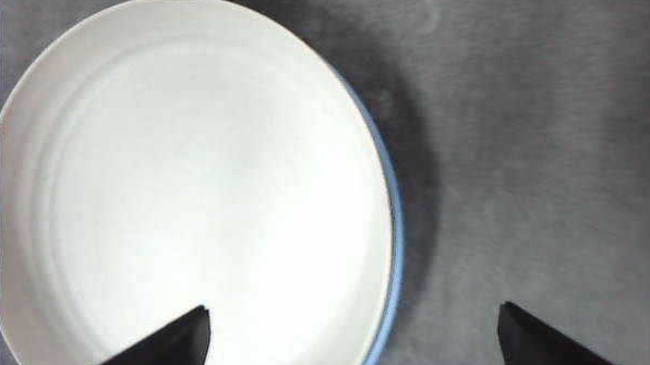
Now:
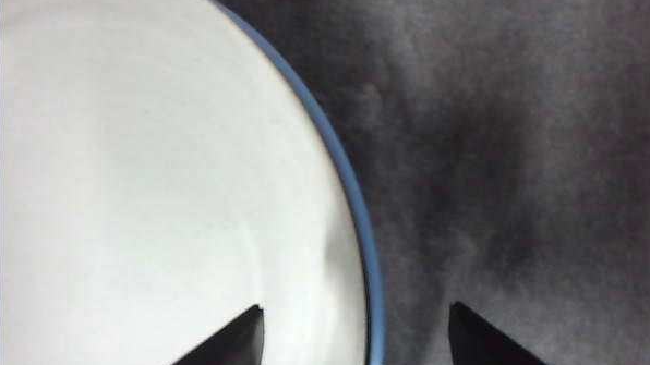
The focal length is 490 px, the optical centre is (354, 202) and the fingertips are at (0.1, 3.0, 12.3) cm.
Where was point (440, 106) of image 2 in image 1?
[430, 102]
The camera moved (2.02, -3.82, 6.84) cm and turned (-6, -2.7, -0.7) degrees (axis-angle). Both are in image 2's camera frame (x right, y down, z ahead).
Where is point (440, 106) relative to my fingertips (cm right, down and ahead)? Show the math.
Match in image 1: (430, 102)
Lens distortion: small
Corrected for the turn = (430, 102) rotated by (6, 2.7, 0.7) degrees = (458, 47)
Disparity in y = 47 - 106 = -59 px
Pixels from centre = 47 - 202 = -155 px
Depth = (focal length * move down - pixels from centre * move ahead) / disparity = (490 * (-3.82) - (-155) * 6.84) / (-59) = (-1871.8 - (-1060.2)) / (-59) = -811.6 / (-59) = 13.8 cm
Right of the camera = (x - centre x) * depth / focal length = (440 - 354) * 13.8 / 490 = 2.4 cm
Down from the camera = (y - centre y) * depth / focal length = (106 - 202) * 13.8 / 490 = -2.7 cm
Offset = (right, down, depth) - fingertips = (2.4, -2.7, 13.8) - (0.1, 3.0, 12.3) = (2.3, -5.7, 1.5) cm
Would closing now pinch that exact spot? no
